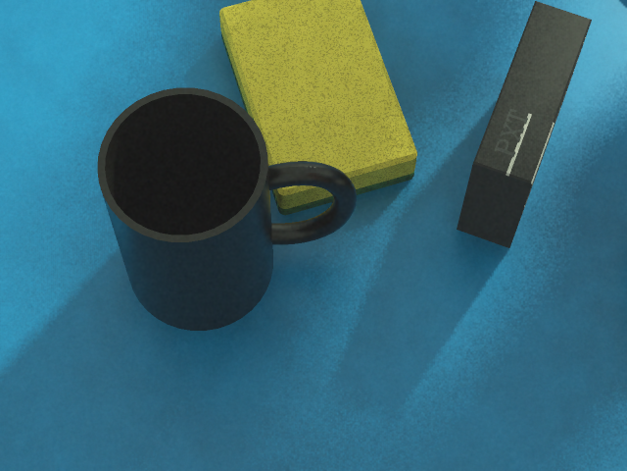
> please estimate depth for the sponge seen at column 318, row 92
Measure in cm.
~67.9 centimeters.
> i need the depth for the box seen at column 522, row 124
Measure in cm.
~61.9 centimeters.
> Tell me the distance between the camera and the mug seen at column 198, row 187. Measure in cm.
~67.2 centimeters.
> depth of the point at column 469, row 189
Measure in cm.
~63.7 centimeters.
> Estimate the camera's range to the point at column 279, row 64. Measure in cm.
~68.4 centimeters.
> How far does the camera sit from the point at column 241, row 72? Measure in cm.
~68.3 centimeters.
